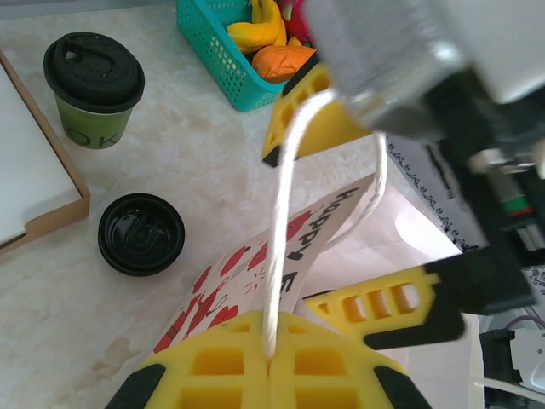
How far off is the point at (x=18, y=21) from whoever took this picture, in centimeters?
42.5 cm.

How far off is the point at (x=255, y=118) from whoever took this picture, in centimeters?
54.9 cm.

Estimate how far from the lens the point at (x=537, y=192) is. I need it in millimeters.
103 mm.

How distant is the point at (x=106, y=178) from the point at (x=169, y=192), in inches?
3.0 in.

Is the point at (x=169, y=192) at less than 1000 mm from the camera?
Yep.

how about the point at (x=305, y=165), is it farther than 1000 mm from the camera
Nope.

